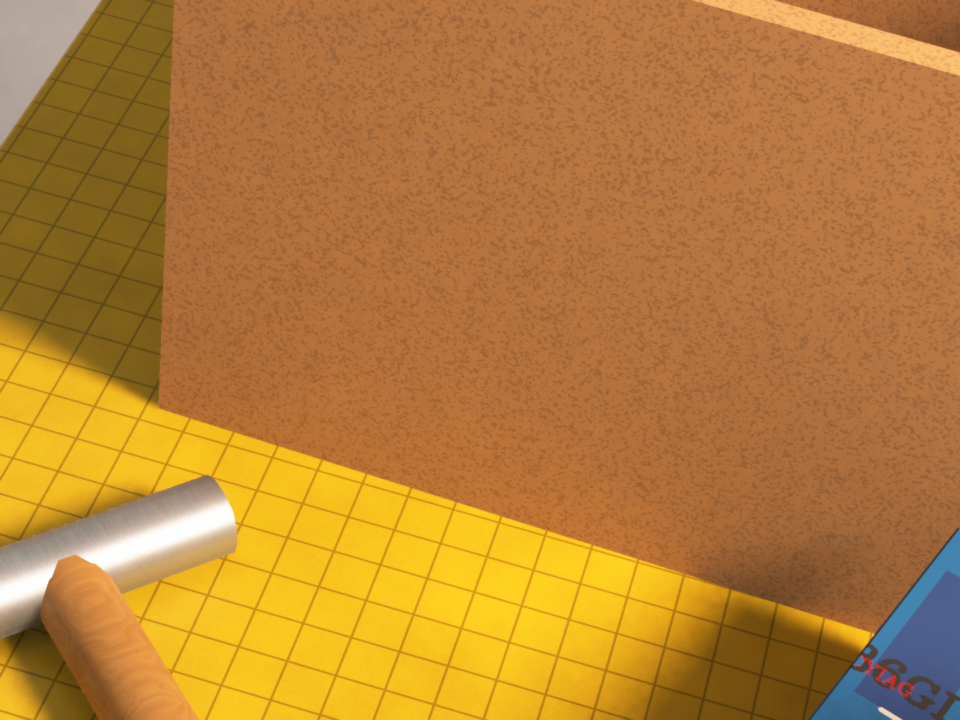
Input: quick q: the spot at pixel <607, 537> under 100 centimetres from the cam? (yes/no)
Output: Yes.
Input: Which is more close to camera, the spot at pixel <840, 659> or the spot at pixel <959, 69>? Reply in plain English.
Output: The spot at pixel <959, 69>, I think.
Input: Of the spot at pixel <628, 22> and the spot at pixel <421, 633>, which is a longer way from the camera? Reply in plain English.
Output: The spot at pixel <421, 633>, by depth.
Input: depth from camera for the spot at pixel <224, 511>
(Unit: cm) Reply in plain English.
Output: 72.4 centimetres or so.
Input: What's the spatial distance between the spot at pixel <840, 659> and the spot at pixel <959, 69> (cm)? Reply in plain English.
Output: Just about 22.2 centimetres.
